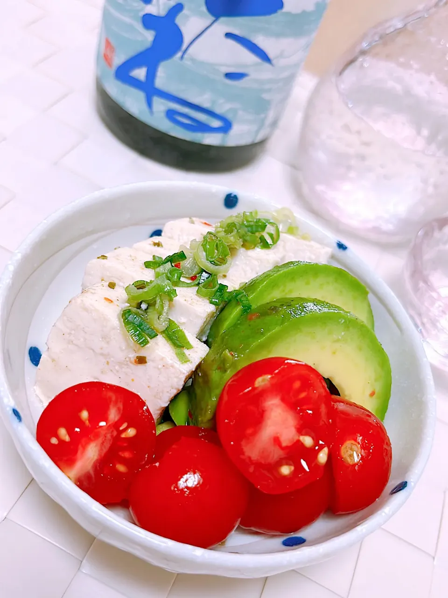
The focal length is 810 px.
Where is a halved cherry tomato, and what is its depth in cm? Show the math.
Position in the image: (276, 424)
Edges: (266, 359), (287, 491)
Span in pixels = √((287 - 266)² + (491 - 359)²) = 134 px
Actual span ≈ 3.4 cm
Distance = focal length × actual span / span in pixels = 810 × 3.4 / 134 = 20.6 cm
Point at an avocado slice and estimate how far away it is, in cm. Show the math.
Position in the image: (301, 343)
Edges: (202, 361), (383, 350)
Span in pixels = √((383 - 202)² + (361 - 350)²) = 181 px
Actual span ≈ 5.2 cm
Distance = focal length × actual span / span in pixels = 810 × 5.2 / 181 = 23.3 cm
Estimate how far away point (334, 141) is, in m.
0.329
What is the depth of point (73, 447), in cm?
20.8
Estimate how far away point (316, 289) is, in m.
0.254
